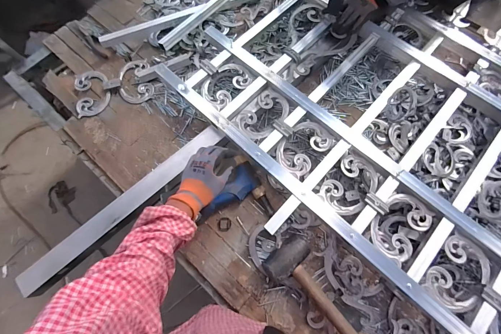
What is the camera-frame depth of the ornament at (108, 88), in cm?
84.3
